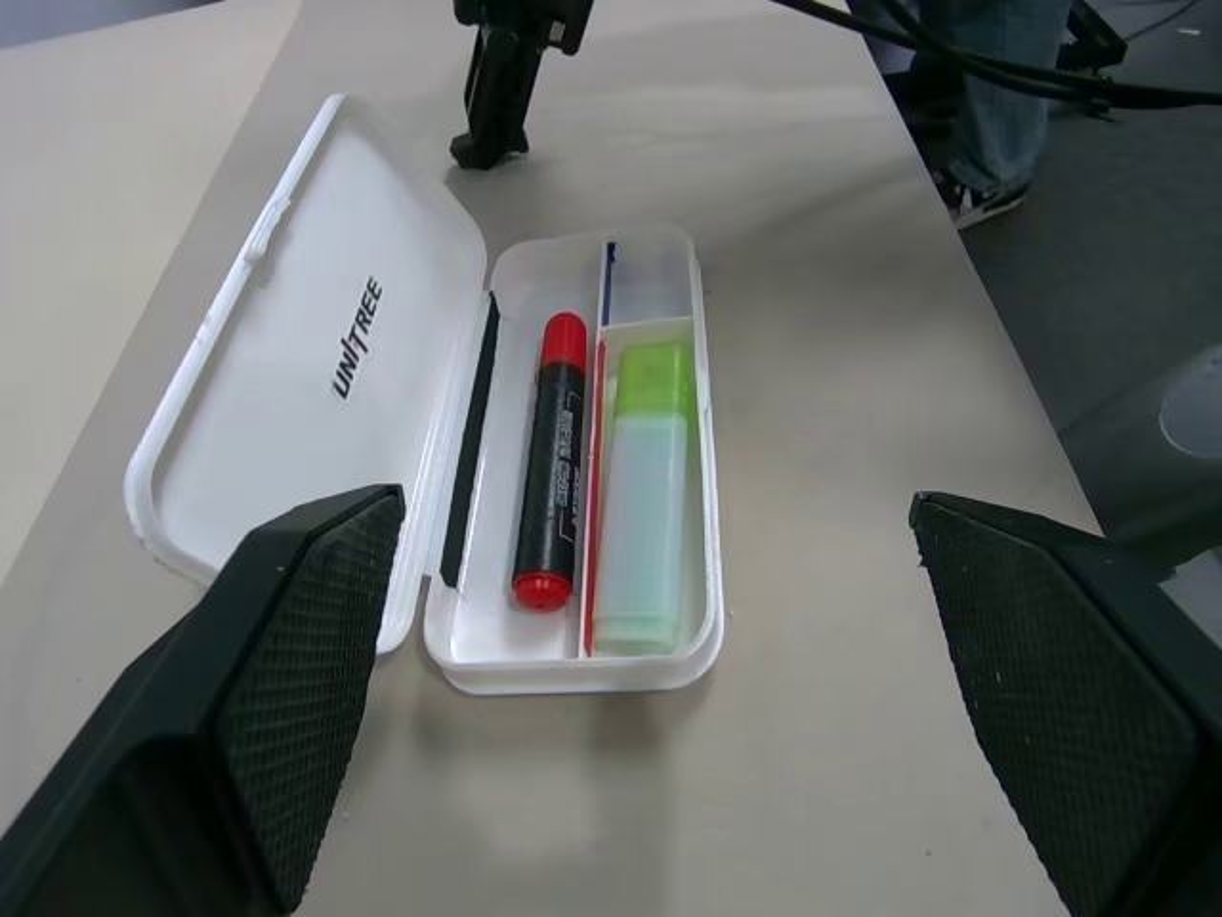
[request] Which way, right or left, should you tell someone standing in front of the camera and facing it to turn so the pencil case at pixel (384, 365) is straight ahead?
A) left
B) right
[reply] B
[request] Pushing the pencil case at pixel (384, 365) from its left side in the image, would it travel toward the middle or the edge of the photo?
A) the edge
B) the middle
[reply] B
